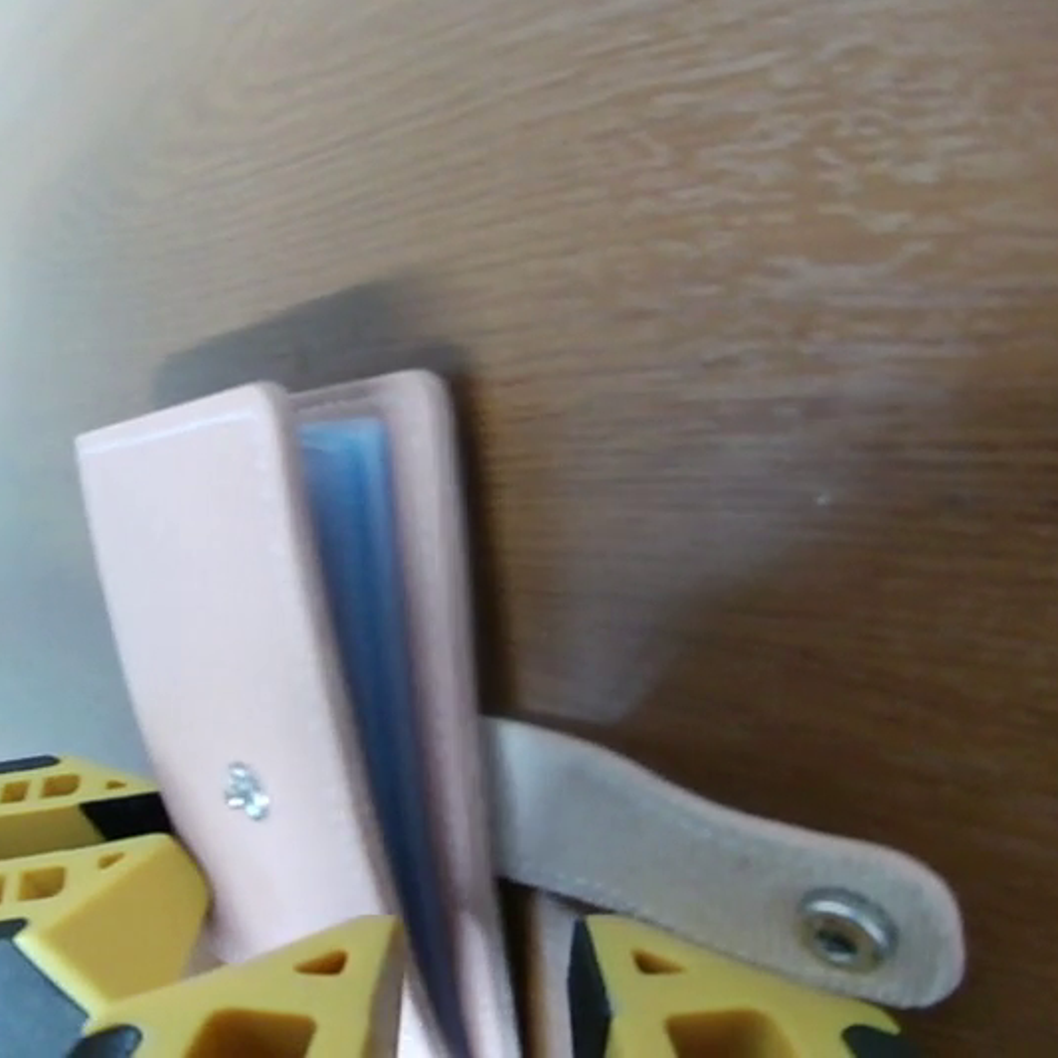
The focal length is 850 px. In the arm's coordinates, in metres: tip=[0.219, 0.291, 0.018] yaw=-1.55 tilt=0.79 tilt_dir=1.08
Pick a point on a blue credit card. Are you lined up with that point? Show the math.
Blue credit card: at (345, 450)
Where the gripper would land if lowered vertically: (569, 903)
Gap right in the image ≈ -0.025 m
Gap up in the image ≈ 0.055 m
Image right, in the arm's axes = (cos(yaw), sin(yaw)) = (cos(-1.55), sin(-1.55)) = (0.021, -1.000)
Image up, in the arm's axes = (-sin(yaw), cos(yaw)) = (1.000, 0.021)
Move = gap right · image right + gap up · image up = -0.025 · (0.021, -1.000) + 0.055 · (1.000, 0.021) = (0.054, 0.026) m
New position = tip + move = (0.219, 0.291) + (0.054, 0.026) = (0.273, 0.317) m
Length of the move = √(0.054² + 0.026²) = 0.060 m
Lined up (within 0.02 m)? 0.060 ≥ 0.02, so no
